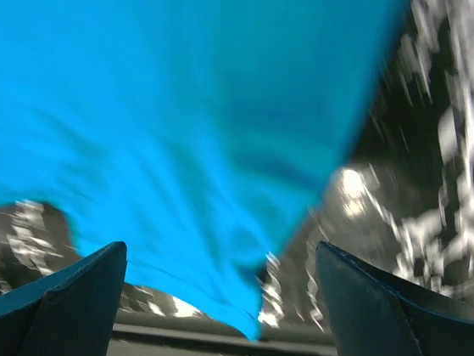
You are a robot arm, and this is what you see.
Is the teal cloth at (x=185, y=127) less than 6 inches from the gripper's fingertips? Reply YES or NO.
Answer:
YES.
